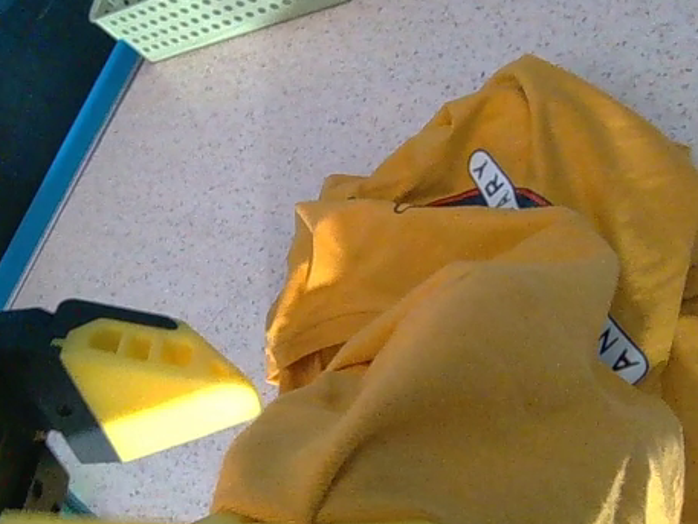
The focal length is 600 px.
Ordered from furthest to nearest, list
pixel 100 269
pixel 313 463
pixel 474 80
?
pixel 100 269, pixel 474 80, pixel 313 463

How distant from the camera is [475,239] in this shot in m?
0.306

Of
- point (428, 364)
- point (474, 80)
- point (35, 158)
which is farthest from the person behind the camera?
point (35, 158)

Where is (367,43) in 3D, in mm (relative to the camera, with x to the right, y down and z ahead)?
(15, -189, 530)

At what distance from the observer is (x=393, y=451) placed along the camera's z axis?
8.7cm

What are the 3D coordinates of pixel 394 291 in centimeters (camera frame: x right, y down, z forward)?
(2.6, 1.7, 34.8)

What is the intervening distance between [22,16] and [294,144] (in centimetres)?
39.7

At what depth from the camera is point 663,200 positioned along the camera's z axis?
11.98 inches

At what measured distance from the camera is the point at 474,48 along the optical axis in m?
0.472

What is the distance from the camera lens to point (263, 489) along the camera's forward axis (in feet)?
0.254

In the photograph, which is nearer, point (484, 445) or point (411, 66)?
point (484, 445)

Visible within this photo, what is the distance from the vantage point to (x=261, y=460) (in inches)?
3.27

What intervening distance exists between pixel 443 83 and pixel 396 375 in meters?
0.413

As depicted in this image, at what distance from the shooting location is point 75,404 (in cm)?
18.7

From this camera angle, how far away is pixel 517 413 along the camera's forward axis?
107 mm

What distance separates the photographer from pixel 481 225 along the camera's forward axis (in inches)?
11.93

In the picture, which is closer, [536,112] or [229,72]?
[536,112]

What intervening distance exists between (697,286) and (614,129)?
0.298ft

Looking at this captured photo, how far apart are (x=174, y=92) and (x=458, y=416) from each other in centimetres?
61.9

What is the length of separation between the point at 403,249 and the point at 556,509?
241 mm

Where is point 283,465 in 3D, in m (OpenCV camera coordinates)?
(-0.009, 0.028, 0.081)

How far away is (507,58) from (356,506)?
431 mm

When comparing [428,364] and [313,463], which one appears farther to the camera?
[428,364]
